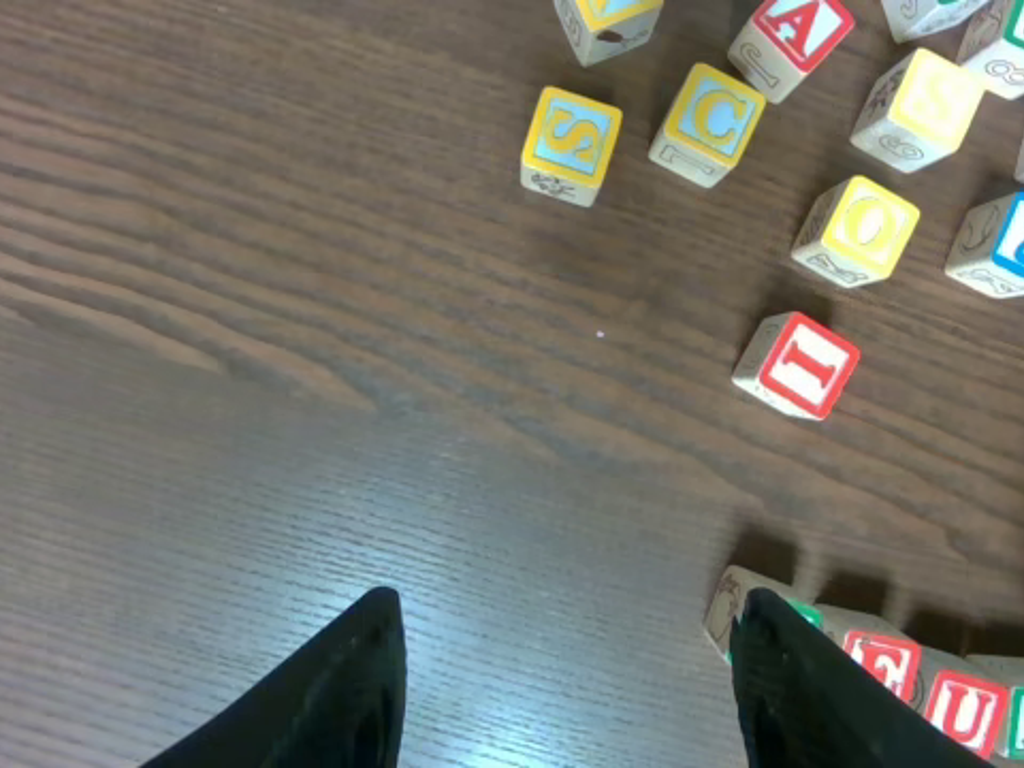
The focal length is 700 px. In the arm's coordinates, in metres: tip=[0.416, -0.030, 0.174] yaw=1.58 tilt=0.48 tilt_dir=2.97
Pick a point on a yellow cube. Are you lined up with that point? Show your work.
Yellow cube: at (574, 126)
Spot straight below the gripper: (517, 474)
Gap right in the image ≈ 0.017 m
Gap up in the image ≈ 0.127 m
Image right, in the arm's axes = (cos(yaw), sin(yaw)) = (cos(1.58), sin(1.58)) = (-0.009, 1.000)
Image up, in the arm's axes = (-sin(yaw), cos(yaw)) = (-1.000, -0.009)
Move = gap right × image right + gap up × image up = 0.017 × (-0.009, 1.000) + 0.127 × (-1.000, -0.009) = (-0.127, 0.016) m
New position = tip + move = (0.416, -0.030) + (-0.127, 0.016) = (0.289, -0.014) m
Distance to move = √((-0.127)² + 0.016²) = 0.128 m
Lined up (within 0.02 m)? 0.128 ≥ 0.02, so no
